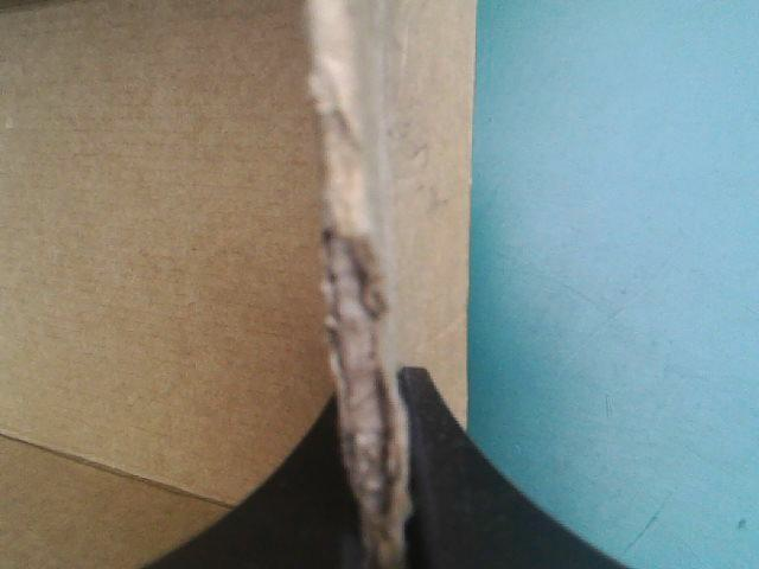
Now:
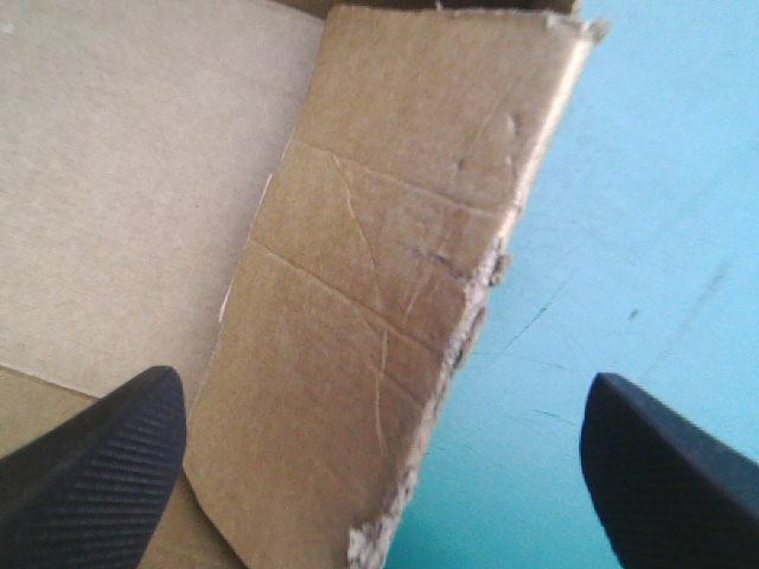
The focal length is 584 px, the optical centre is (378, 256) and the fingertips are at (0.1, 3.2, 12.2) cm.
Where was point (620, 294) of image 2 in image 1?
[726, 504]
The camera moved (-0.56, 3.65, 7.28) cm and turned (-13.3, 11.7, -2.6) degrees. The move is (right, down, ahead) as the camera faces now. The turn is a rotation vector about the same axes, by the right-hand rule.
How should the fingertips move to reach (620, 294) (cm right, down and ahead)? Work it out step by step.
Match in image 1: (726, 504)
Lens distortion: small
With the camera's turn undone = (726, 504) rotated by (13.3, -11.7, 2.6) degrees = (557, 352)
Shift in x = 557 − 620 = -63 px
Pixels from centre = 557 − 378 = 179 px
Depth = (focal length × move right − pixels from centre × move ahead) ÷ shift = (584 × (-0.56) − 179 × 7.28) ÷ (-63) = (-327.04 − 1303.12) ÷ (-63) = -1630.16 ÷ (-63) = 25.9 cm
Right of the camera = (x − centre x) × depth ÷ focal length = (620 − 378) × 25.9 ÷ 584 = 10.7 cm
Down from the camera = (y − centre y) × depth ÷ focal length = (294 − 256) × 25.9 ÷ 584 = 1.7 cm
Offset = (right, down, depth) − fingertips = (10.7, 1.7, 25.9) − (0.1, 3.2, 12.2) = (10.6, -1.5, 13.7) cm
Would the fingertips close on that exact spot? no
